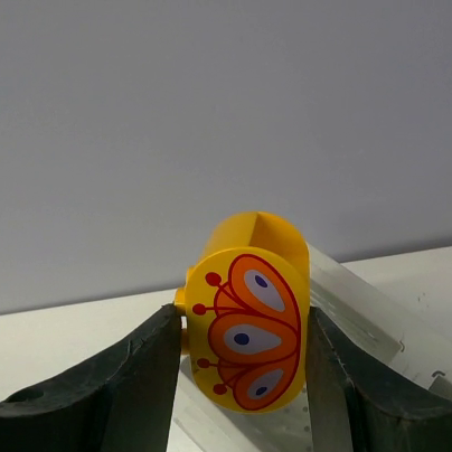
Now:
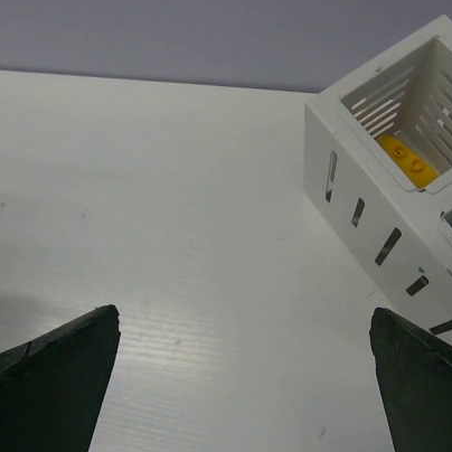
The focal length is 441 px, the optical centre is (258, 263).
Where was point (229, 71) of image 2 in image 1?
[96, 288]
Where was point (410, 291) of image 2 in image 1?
out of view
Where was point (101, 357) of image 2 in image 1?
on the gripper
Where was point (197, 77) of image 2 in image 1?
[65, 300]
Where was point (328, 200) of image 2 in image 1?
hidden
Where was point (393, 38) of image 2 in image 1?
hidden
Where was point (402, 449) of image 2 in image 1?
on the gripper
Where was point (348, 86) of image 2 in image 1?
hidden
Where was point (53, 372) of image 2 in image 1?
on the gripper
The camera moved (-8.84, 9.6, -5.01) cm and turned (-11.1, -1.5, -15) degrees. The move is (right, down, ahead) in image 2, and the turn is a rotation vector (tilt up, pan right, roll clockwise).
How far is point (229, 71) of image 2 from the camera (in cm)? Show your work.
Match in image 1: (96, 288)
Lens distortion: small
Corrected for the turn = (96, 288) rotated by (11.1, 1.5, 15) degrees = (117, 161)
Shift in x = 117 - 229 = -112 px
Pixels from centre = 117 - 258 = -141 px
Depth = (focal length · move right - pixels from centre · move ahead) / shift = (441 · (-8.84) - (-141) · (-5.01)) / (-112) = (-3898.44 - 706.41) / (-112) = -4604.85 / (-112) = 41.1 cm
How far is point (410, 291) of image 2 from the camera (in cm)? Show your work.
Match in image 1: out of view, so can't triangulate
Depth ≈ 29.9 cm
